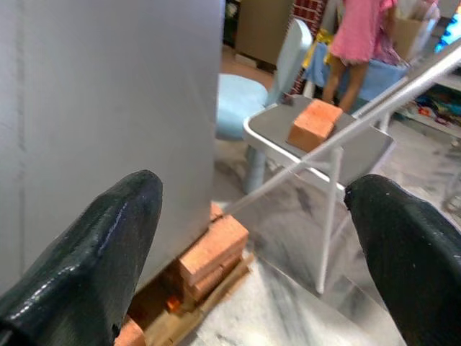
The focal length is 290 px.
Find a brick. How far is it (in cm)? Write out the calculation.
Pixel: (226, 236)
Opposite edges: (180, 272), (241, 225)
Size in the image = √((241 − 180)² + (272 − 225)²) = 77 px
Actual size ≈ 21.3 cm
Distance = focal length × actual size ÷ size in the image = 290 × 21.3 ÷ 77 = 80.2 cm
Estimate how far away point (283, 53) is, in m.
1.076
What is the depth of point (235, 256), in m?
0.856
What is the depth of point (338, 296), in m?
0.917
